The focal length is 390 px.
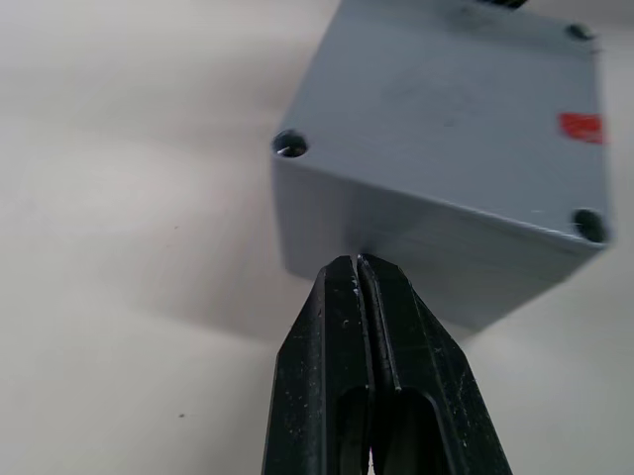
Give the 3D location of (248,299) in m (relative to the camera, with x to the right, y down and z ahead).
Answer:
(-0.022, 0.019, 0.123)

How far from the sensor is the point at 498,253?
0.276 feet

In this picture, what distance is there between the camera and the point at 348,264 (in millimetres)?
89

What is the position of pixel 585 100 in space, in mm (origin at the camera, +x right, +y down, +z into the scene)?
(67, -34, 96)

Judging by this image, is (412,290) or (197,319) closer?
(412,290)

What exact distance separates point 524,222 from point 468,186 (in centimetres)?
1.3

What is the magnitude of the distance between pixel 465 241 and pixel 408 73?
45mm

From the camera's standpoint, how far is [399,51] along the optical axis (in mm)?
101

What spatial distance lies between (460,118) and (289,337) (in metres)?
0.063

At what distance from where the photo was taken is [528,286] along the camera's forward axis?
89 mm

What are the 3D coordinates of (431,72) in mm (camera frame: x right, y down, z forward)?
(29, -42, 98)

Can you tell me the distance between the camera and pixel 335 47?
0.332 ft

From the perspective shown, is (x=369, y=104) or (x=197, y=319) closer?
(x=369, y=104)

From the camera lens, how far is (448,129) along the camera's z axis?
0.088 meters

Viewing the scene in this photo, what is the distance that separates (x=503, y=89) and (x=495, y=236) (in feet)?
0.136

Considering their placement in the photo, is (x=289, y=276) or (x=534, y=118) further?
(x=289, y=276)

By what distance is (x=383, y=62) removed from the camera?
0.099 meters

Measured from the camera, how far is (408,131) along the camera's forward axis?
0.285 ft

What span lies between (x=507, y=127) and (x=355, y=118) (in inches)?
1.40

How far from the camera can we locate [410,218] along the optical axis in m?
0.082
